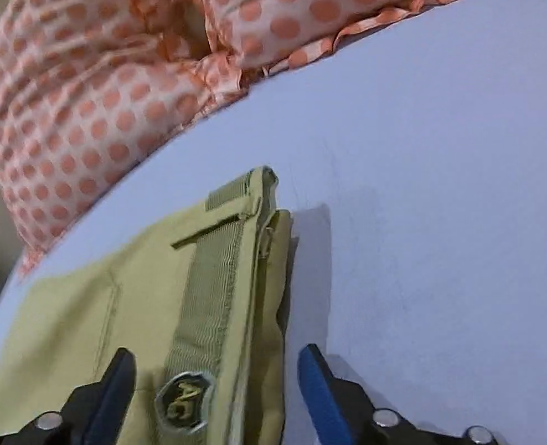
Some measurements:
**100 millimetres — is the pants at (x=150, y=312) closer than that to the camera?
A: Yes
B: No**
B

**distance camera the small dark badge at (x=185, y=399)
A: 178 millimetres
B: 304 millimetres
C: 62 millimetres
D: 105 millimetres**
D

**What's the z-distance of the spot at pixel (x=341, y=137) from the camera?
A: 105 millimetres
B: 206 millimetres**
B

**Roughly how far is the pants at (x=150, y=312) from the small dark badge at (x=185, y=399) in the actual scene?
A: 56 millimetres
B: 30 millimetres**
A

